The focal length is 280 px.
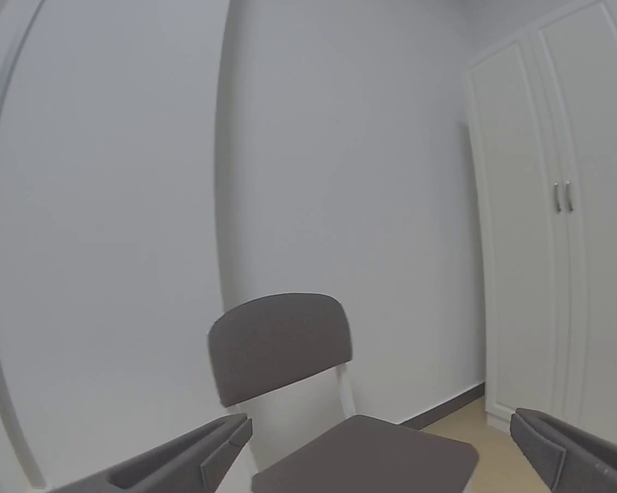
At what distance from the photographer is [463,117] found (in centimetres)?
139.7

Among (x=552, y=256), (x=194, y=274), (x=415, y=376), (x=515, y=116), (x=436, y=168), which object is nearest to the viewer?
(x=194, y=274)

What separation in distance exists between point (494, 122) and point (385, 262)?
30.26 inches

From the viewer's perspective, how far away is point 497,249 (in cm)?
100.7

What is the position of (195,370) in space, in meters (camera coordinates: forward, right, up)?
(0.645, -0.285, -0.291)

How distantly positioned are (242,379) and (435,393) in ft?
3.576

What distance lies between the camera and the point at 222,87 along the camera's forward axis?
990 millimetres

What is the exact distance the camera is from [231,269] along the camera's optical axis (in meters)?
0.953

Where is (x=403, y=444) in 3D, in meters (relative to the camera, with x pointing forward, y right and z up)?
(0.527, 0.200, -0.452)

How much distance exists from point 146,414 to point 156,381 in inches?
3.64

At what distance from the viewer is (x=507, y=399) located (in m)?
0.926

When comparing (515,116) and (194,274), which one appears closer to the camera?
(194,274)

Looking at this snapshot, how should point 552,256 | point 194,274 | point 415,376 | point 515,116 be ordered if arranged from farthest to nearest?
point 415,376
point 515,116
point 552,256
point 194,274

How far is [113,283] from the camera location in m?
0.609

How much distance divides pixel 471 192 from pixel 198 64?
1.365 meters

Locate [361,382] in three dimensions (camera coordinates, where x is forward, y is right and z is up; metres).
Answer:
(1.064, 0.202, -0.556)

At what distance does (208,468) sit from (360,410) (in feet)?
3.861

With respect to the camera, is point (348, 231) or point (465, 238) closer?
point (348, 231)

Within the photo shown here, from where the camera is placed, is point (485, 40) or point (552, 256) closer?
point (552, 256)

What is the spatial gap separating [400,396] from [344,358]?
0.619 m

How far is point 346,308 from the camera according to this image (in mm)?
1072

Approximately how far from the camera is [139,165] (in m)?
0.645

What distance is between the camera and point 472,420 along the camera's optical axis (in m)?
1.099
